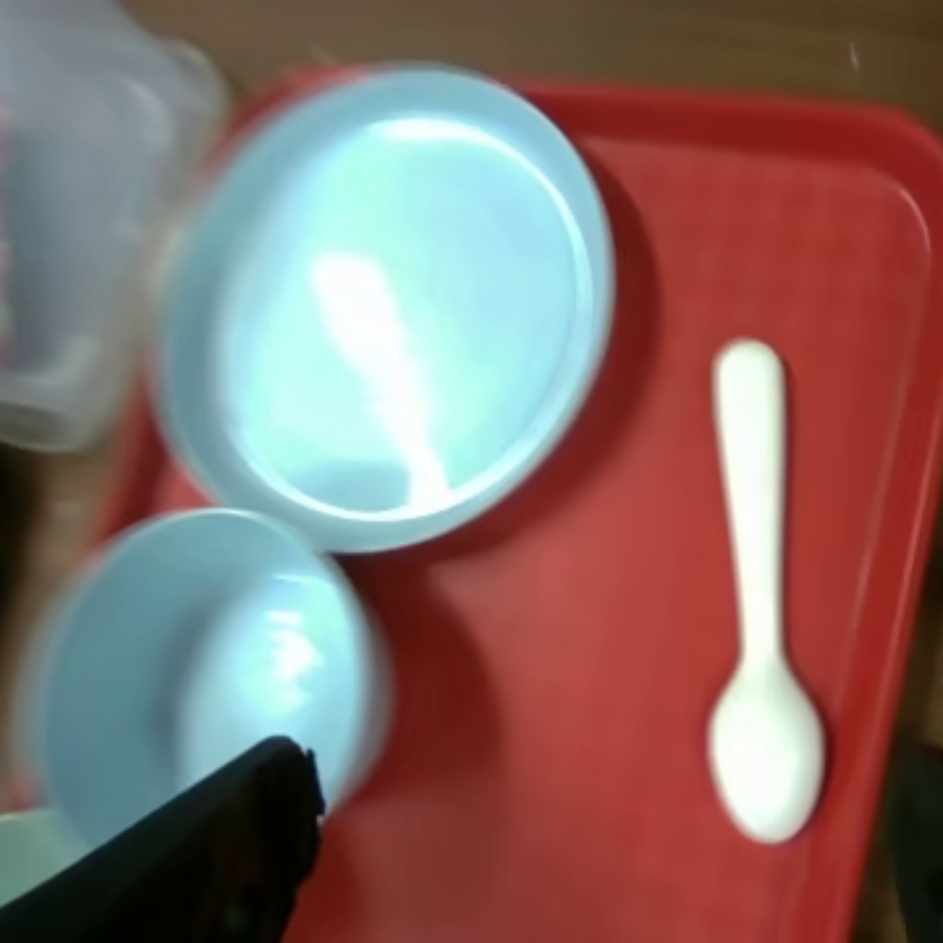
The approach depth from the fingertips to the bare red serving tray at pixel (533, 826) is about 13.6 centimeters.
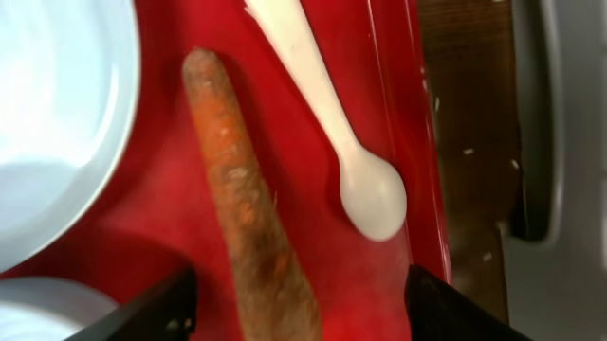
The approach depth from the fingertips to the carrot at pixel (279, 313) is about 1.8 centimeters.
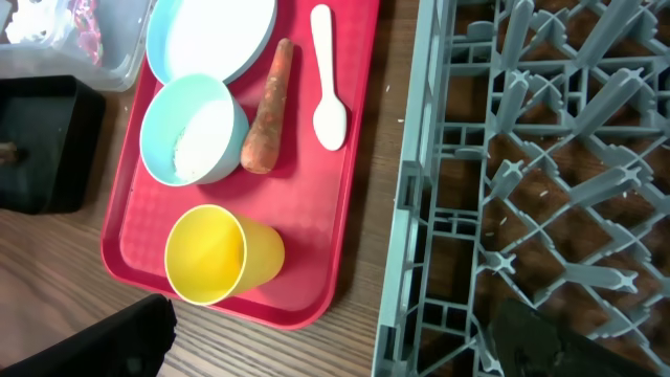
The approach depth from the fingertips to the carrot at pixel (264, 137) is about 23.5 centimeters.
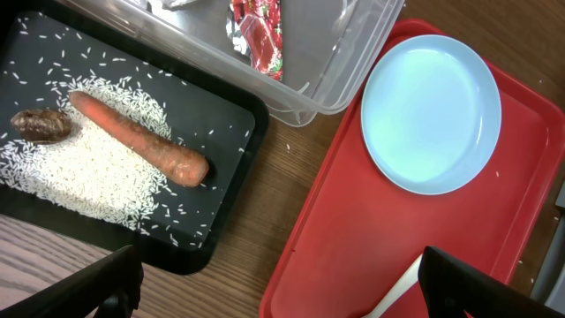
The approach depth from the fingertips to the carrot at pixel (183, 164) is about 16.5 centimeters.
